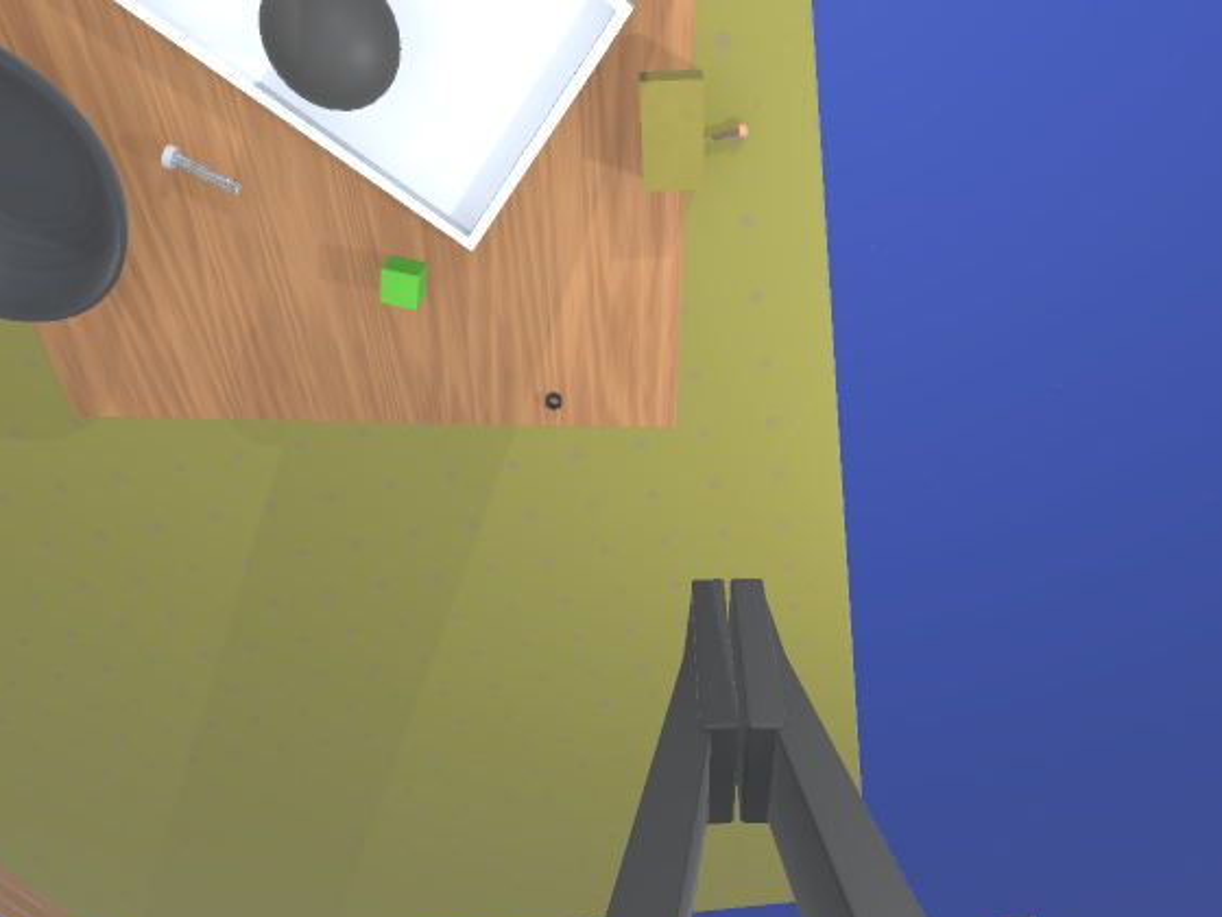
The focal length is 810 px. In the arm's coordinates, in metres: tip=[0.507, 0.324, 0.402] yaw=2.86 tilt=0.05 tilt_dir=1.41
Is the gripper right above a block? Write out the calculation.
Block: pixel (673, 129)
Going straight down, the gripper lands at: (674, 124)
Gap right in the picture ≈ 0.000 m
Gap up in the picture ≈ -0.002 m
Picture right, in the arm's axes = (cos(yaw), sin(yaw)) = (cos(2.86), sin(2.86)) = (-0.961, 0.278)
Picture up, in the arm's axes = (-sin(yaw), cos(yaw)) = (-0.278, -0.961)
Move = gap right * picture right + gap up * picture up = 0.000 * (-0.961, 0.278) + (-0.002) * (-0.278, -0.961) = (0.001, 0.002) m
New position = tip + move = (0.507, 0.324) + (0.001, 0.002) = (0.508, 0.326) m
Distance to move = sqrt(0.001^2 + 0.002^2) = 0.002 m
Lined up (within 0.02 m)? 0.002 < 0.02, so yes
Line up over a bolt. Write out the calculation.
Bolt: pixel (734, 132)
Going straight down, the gripper lands at: (674, 124)
Gap right in the picture ≈ 0.032 m
Gap up in the picture ≈ -0.009 m
Picture right, in the arm's axes = (cos(yaw), sin(yaw)) = (cos(2.86), sin(2.86)) = (-0.961, 0.278)
Picture up, in the arm's axes = (-sin(yaw), cos(yaw)) = (-0.278, -0.961)
Move = gap right * picture right + gap up * picture up = 0.032 * (-0.961, 0.278) + (-0.009) * (-0.278, -0.961) = (-0.028, 0.018) m
New position = tip + move = (0.507, 0.324) + (-0.028, 0.018) = (0.479, 0.342) m
Distance to move = sqrt((-0.028)^2 + 0.018^2) = 0.033 m
Lined up before moving (within 0.02 m)? 0.033 >= 0.02, so no
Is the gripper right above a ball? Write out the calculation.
Ball: pixel (332, 49)
Going straight down, the gripper lands at: (674, 124)
Gap right in the picture ≈ -0.144 m
Gap up in the picture ≈ 0.041 m
Picture right, in the arm's axes = (cos(yaw), sin(yaw)) = (cos(2.86), sin(2.86)) = (-0.961, 0.278)
Picture up, in the arm's axes = (-sin(yaw), cos(yaw)) = (-0.278, -0.961)
Move = gap right * picture right + gap up * picture up = -0.144 * (-0.961, 0.278) + 0.041 * (-0.278, -0.961) = (0.127, -0.079) m
New position = tip + move = (0.507, 0.324) + (0.127, -0.079) = (0.634, 0.245) m
Distance to move = sqrt(0.127^2 + (-0.079)^2) = 0.150 m
Lined up (within 0.02 m)? 0.150 >= 0.02, so no
